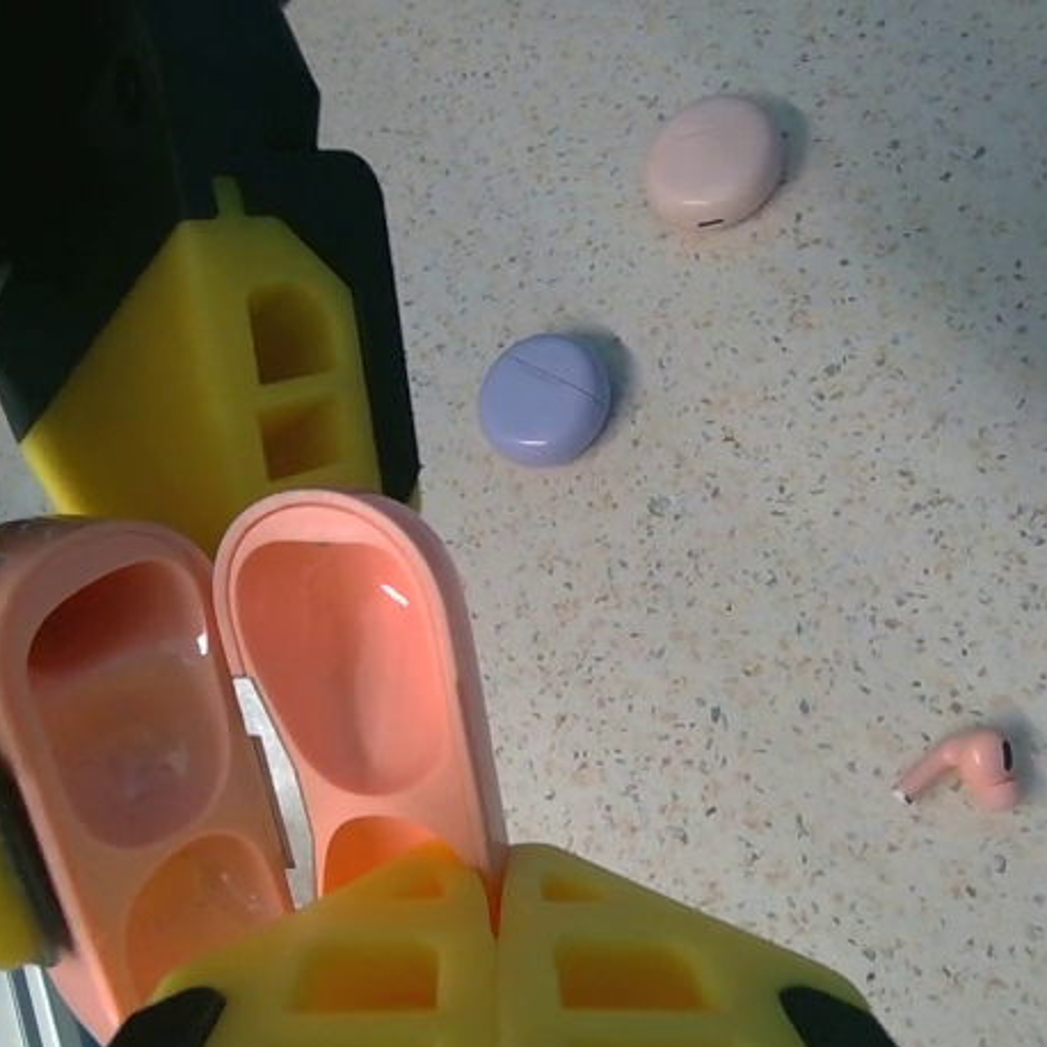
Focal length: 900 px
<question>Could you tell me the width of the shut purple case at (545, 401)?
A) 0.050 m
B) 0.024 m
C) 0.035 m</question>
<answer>A</answer>
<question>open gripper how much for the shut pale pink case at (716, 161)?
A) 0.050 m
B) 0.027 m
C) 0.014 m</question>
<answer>A</answer>
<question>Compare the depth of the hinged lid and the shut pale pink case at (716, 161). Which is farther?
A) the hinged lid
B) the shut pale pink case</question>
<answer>B</answer>
